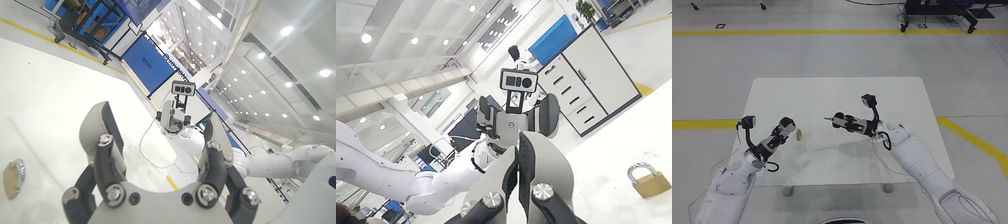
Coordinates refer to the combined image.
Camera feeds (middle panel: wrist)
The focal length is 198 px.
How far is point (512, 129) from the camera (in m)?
0.31
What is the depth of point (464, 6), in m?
5.02
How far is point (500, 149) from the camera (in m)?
0.34
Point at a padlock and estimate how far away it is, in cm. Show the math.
Position in the image: (649, 179)
Opposite edges: (633, 186), (660, 172)
Span in the image = √((660 - 633)² + (186 - 172)²) = 30 px
Actual span ≈ 4.3 cm
Distance = focal length · actual span / span in the image = 198 · 4.3 / 30 = 28.4 cm
